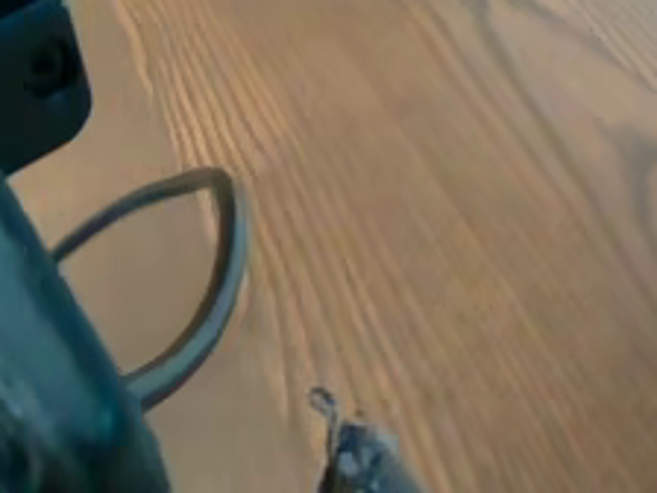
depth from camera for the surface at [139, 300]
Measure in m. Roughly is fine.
0.58 m

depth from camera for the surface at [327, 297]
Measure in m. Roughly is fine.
0.56 m

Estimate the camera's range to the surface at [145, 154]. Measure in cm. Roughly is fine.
66 cm

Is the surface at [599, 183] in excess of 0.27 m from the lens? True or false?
True

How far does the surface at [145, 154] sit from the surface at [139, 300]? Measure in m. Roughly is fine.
0.13 m

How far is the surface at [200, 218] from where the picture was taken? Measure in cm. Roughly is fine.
61 cm

